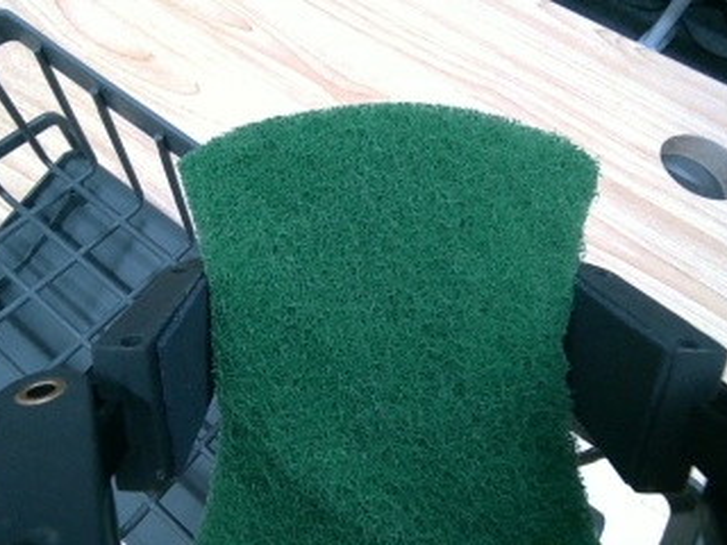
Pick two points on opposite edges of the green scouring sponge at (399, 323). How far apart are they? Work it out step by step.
Real size ≈ 5.7 cm
Endpoints: (214, 323), (566, 323)
Size in the image = 566 − 214 = 352 px
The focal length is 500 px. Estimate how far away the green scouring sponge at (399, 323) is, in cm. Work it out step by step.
Depth = focal length × real size ÷ size in the image = 500 × 5.7 ÷ 352 = 8.1 cm
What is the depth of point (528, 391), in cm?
7.6
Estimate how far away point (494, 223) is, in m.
0.08
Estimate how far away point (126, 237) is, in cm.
19.1
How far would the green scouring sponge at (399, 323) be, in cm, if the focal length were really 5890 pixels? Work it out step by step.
Depth = focal length × real size ÷ size in the image = 5890 × 5.7 ÷ 352 = 95.4 cm
